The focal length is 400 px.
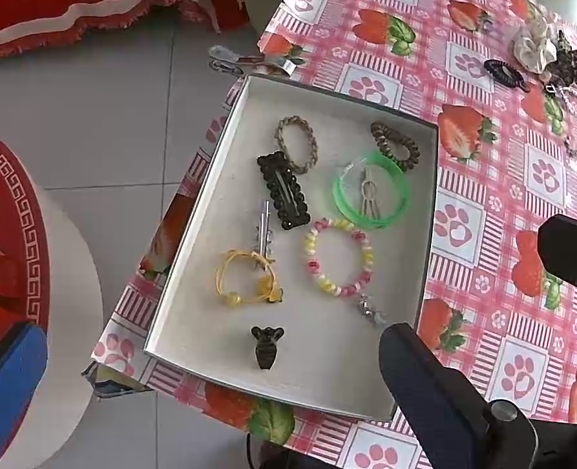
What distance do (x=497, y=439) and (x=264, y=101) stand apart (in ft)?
1.288

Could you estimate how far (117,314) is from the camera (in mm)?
299

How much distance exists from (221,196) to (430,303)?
0.733 feet

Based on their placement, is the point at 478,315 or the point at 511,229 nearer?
the point at 478,315

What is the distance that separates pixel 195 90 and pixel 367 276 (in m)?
0.877

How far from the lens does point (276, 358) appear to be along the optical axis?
325 millimetres

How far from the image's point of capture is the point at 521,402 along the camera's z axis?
13.29 inches

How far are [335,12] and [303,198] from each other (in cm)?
29.1

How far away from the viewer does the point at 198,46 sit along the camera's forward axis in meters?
1.089

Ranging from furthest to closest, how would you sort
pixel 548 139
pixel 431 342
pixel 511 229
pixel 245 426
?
pixel 548 139
pixel 511 229
pixel 431 342
pixel 245 426

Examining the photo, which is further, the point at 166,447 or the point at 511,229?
the point at 166,447

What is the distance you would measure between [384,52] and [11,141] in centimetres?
104.2

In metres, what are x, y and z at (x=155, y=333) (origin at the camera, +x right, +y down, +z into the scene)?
(-0.104, 0.080, 0.300)

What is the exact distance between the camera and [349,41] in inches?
18.10

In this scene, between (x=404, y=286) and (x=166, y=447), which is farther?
(x=166, y=447)

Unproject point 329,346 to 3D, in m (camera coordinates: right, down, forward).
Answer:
(0.037, 0.095, 0.333)

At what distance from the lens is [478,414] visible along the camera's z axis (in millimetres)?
76

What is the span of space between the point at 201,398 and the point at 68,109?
3.301 feet

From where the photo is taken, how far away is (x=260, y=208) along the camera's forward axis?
14.45 inches

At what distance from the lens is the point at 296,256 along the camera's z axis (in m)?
0.355

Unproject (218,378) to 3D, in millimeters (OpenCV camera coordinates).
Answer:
(-52, 115, 299)

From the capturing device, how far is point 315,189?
0.379 meters

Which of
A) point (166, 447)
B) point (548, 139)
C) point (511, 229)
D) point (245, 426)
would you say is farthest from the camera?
point (166, 447)
